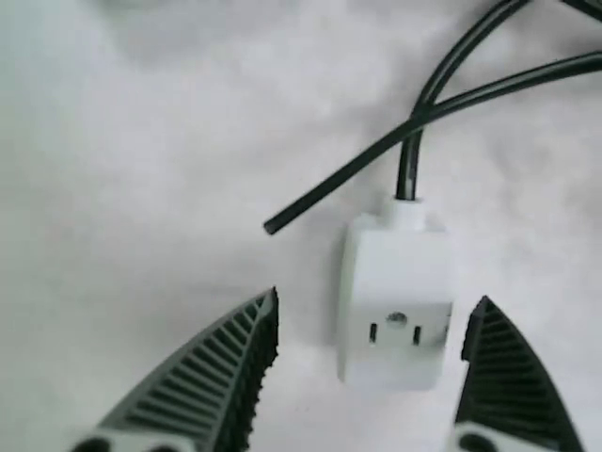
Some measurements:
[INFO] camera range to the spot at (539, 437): 7.9 centimetres
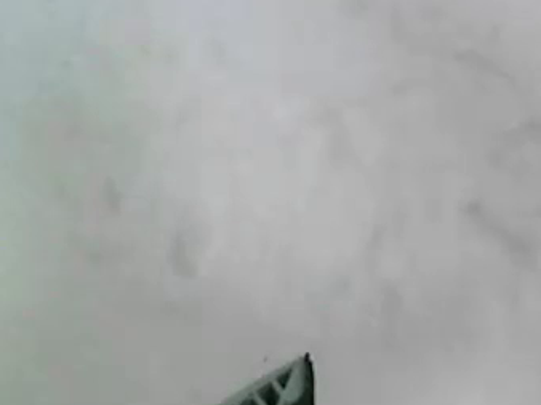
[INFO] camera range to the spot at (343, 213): 18.2 centimetres
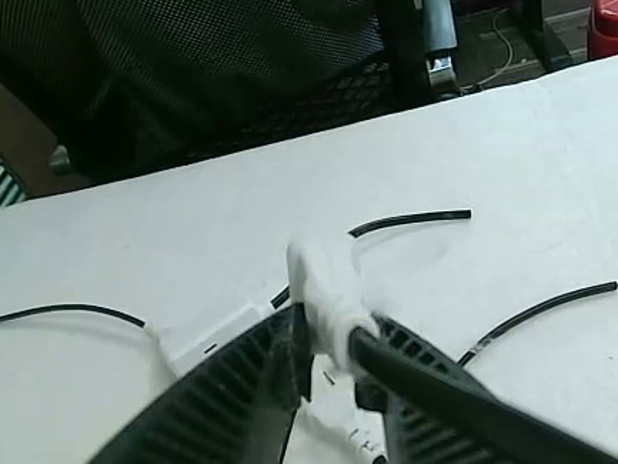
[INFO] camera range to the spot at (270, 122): 73.4 centimetres
